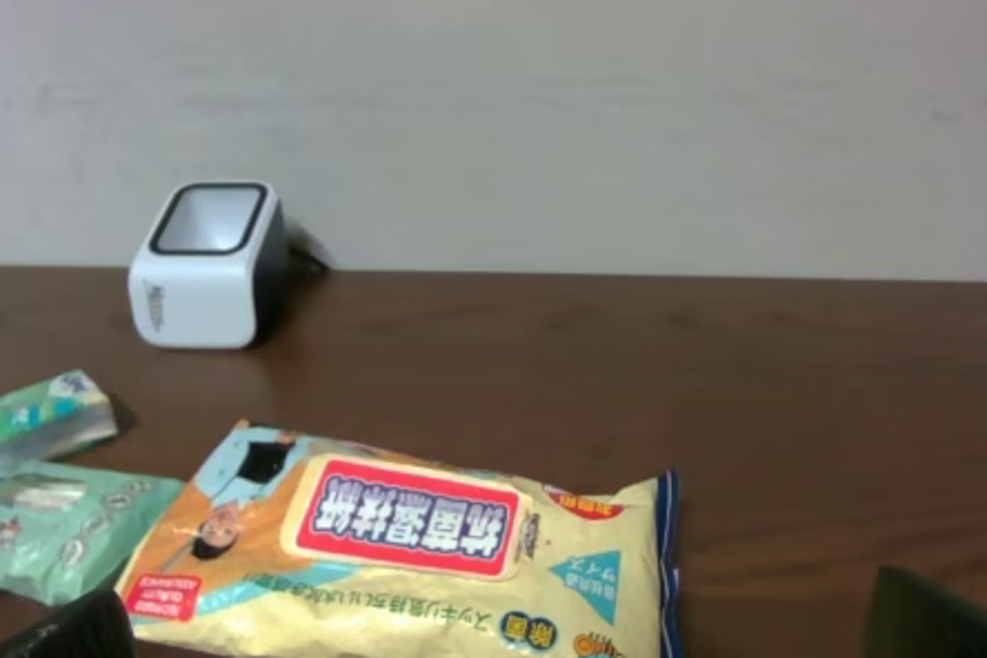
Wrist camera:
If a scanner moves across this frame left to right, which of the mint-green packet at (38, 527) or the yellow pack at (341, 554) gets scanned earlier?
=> the mint-green packet
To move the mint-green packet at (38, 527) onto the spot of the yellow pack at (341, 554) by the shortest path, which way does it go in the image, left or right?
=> right
